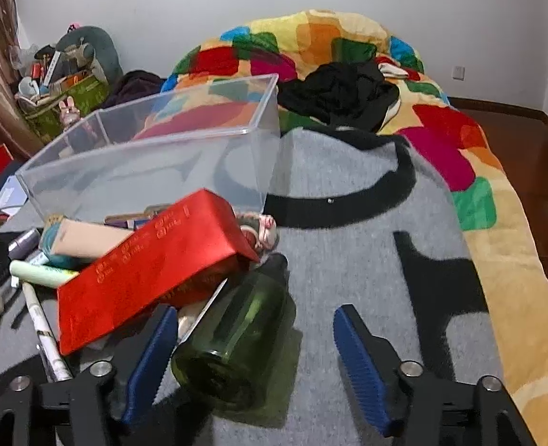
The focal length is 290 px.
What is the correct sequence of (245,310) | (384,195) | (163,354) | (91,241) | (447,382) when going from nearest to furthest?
1. (447,382)
2. (163,354)
3. (245,310)
4. (91,241)
5. (384,195)

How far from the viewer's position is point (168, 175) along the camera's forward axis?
0.204 metres

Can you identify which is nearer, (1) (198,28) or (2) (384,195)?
(2) (384,195)

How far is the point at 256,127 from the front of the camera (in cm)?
17.5

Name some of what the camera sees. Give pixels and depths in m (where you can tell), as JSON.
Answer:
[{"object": "clear bin", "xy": [164, 159]}, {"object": "dark green bottle", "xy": [240, 341], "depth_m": 0.103}]

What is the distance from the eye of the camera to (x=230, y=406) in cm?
10.8

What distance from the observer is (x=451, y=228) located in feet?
0.611

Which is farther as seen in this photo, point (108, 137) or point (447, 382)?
point (108, 137)

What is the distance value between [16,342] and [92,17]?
81.88 inches

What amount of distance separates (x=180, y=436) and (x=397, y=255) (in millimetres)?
159

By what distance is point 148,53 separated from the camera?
153.0 cm

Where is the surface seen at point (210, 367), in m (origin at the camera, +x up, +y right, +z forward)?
(-0.054, -0.023, 0.100)

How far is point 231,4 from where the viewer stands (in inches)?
52.37

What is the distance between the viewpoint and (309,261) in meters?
0.183

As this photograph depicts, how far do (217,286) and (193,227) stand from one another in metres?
0.033

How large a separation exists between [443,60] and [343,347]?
2001 millimetres

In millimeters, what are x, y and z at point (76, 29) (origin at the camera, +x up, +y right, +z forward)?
(1309, -1260, 1301)

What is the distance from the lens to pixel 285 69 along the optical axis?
2.563ft
